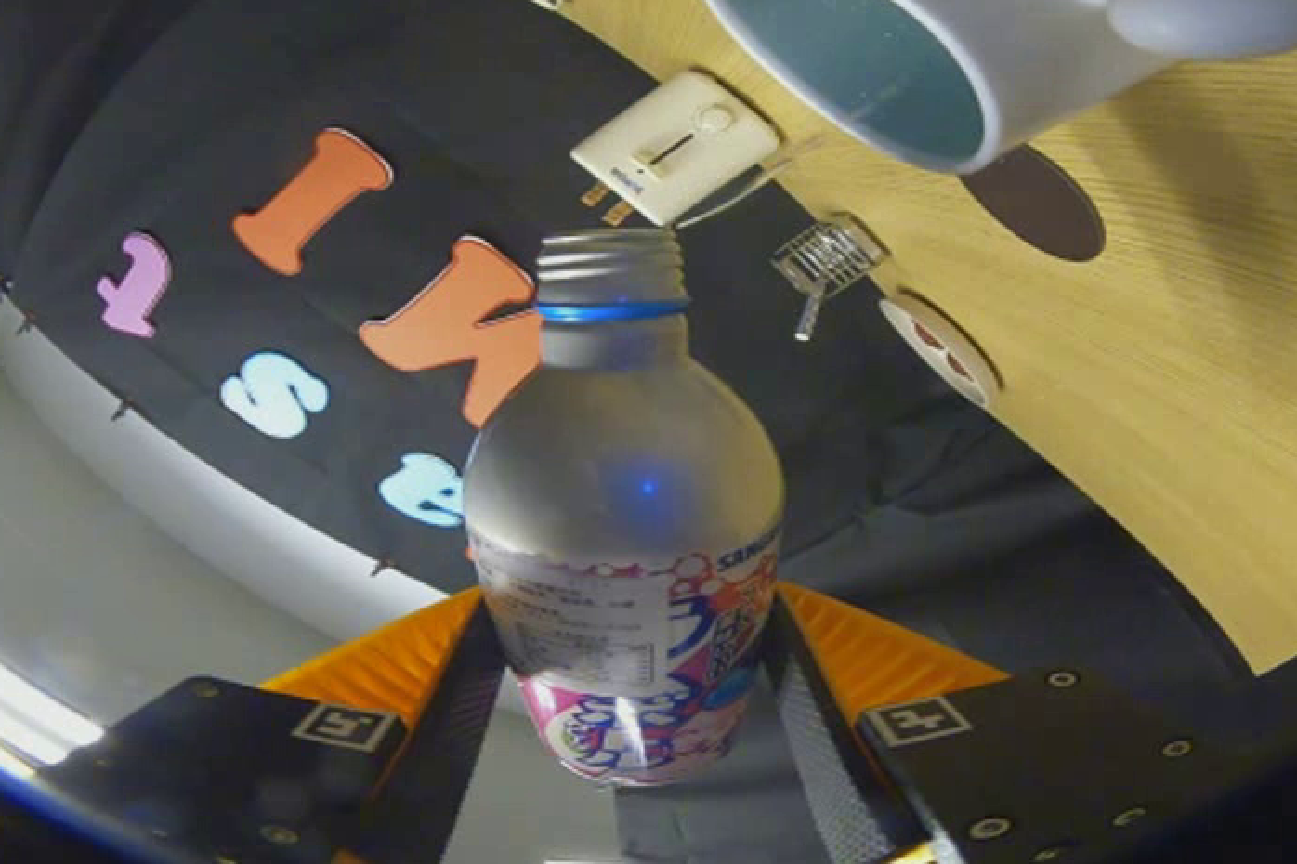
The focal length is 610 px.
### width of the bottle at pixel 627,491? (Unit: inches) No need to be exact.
The bottle at pixel 627,491 is roughly 2 in across.

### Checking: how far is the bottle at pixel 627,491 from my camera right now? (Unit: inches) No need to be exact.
The bottle at pixel 627,491 sits 4 in from the camera.

